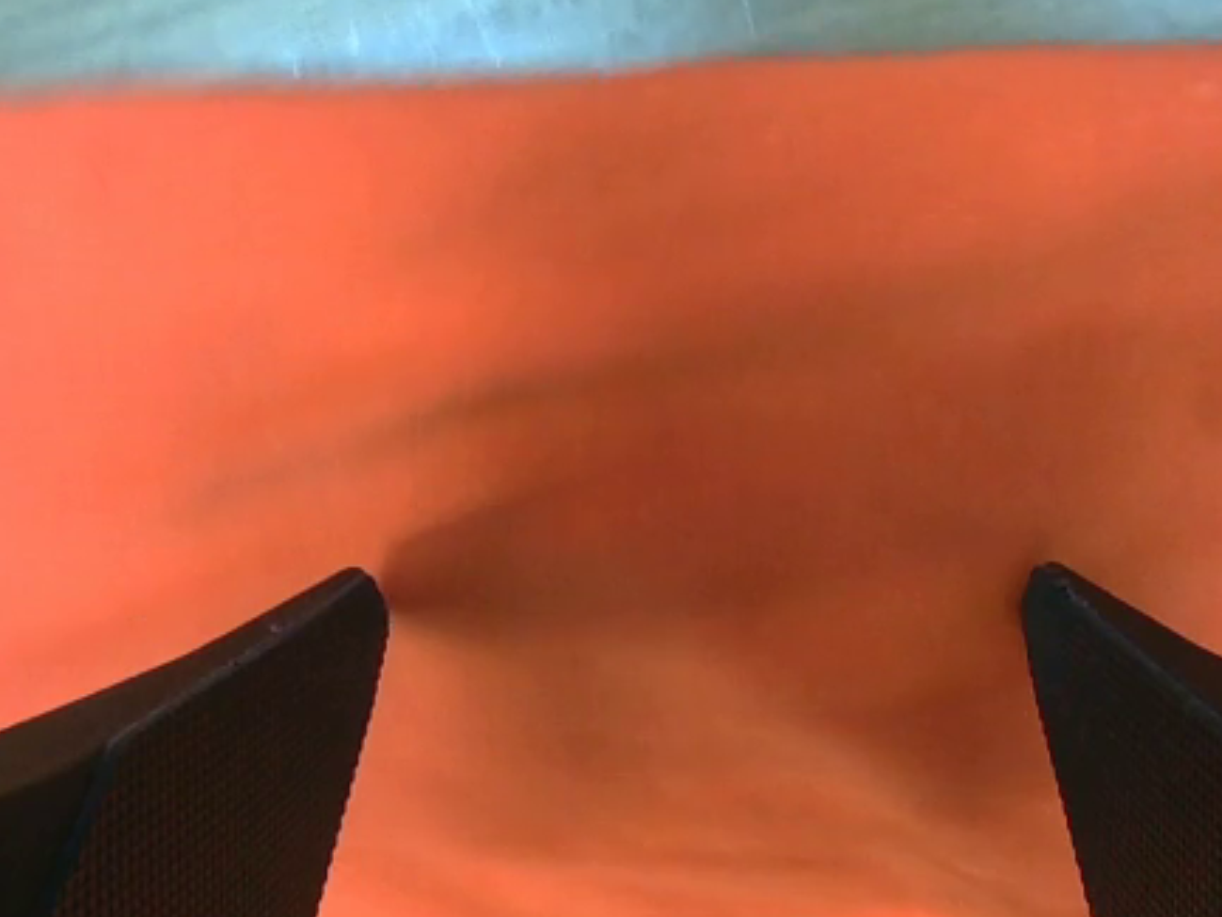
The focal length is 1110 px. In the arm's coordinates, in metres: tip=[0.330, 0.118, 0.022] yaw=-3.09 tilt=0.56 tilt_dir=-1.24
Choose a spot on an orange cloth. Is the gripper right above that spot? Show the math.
Orange cloth: pixel (706, 390)
Where the gripper would land: (696, 592)
Gap right in the picture ≈ 0.001 m
Gap up in the picture ≈ 0.028 m
Picture right, in the arm's axes = (cos(yaw), sin(yaw)) = (cos(-3.09), sin(-3.09)) = (-0.999, -0.052)
Picture up, in the arm's axes = (-sin(yaw), cos(yaw)) = (0.052, -0.999)
Move = gap right × picture right + gap up × picture up = 0.001 × (-0.999, -0.052) + 0.028 × (0.052, -0.999) = (0.000, -0.028) m
Target = tip + move = (0.330, 0.118) + (0.000, -0.028) = (0.330, 0.090) m
Distance to move = √(0.000² + (-0.028)²) = 0.028 m
Lined up (within 0.02 m)? 0.028 ≥ 0.02, so no
